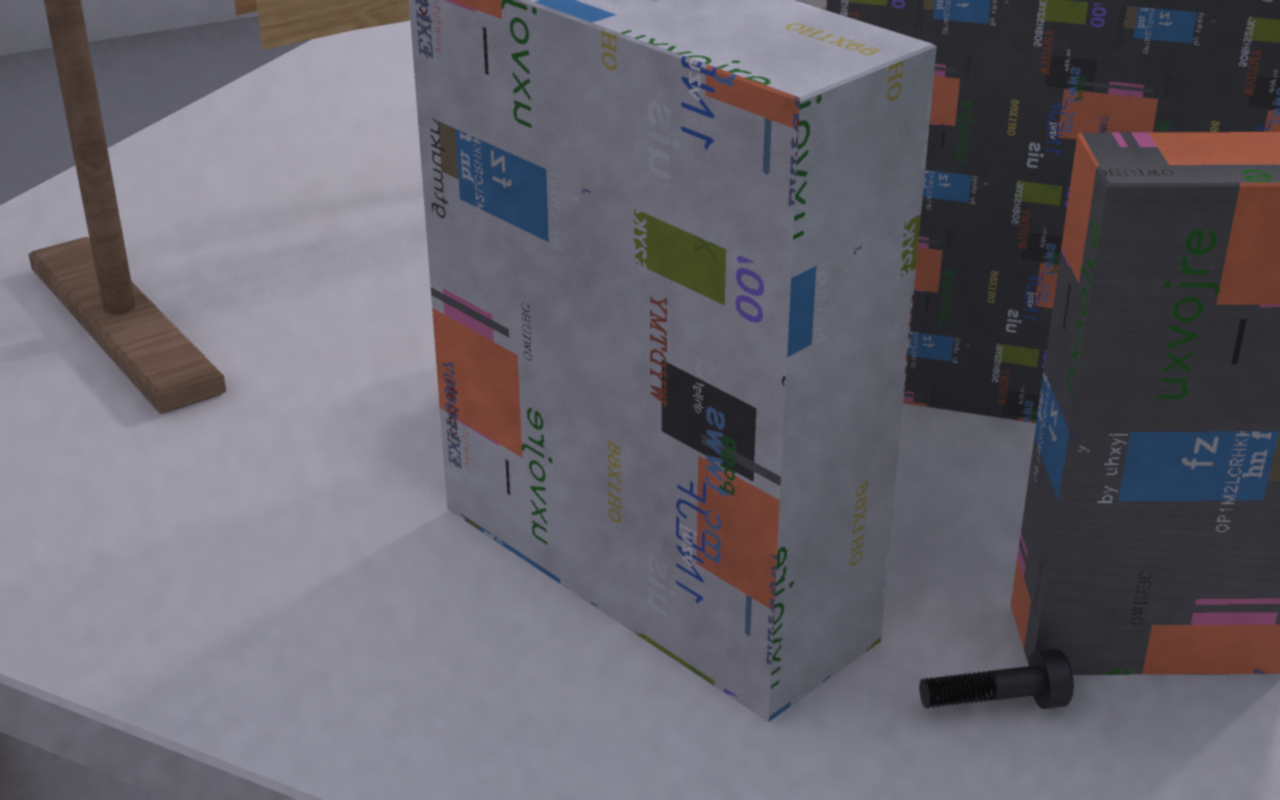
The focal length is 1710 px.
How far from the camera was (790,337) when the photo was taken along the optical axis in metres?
0.481

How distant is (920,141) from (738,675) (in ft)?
0.605

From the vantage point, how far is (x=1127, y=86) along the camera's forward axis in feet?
2.055

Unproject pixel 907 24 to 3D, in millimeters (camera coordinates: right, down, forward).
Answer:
(100, -140, 638)

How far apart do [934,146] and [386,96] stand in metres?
0.451

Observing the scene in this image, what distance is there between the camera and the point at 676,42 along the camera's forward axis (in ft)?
1.568

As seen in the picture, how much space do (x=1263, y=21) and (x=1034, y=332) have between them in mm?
150

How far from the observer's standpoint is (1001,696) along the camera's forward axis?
1.820 feet

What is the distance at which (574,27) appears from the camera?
19.56 inches

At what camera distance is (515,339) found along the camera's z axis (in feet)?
1.902

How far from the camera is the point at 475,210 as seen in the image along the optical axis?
0.568 m

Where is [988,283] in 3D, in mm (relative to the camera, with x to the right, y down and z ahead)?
(139, -46, 683)

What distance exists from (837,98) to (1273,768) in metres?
0.260

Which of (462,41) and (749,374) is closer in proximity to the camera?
(749,374)

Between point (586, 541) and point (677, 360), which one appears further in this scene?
point (586, 541)

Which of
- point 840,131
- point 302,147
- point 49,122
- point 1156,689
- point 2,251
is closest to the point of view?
point 840,131

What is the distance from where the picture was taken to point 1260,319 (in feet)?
1.652
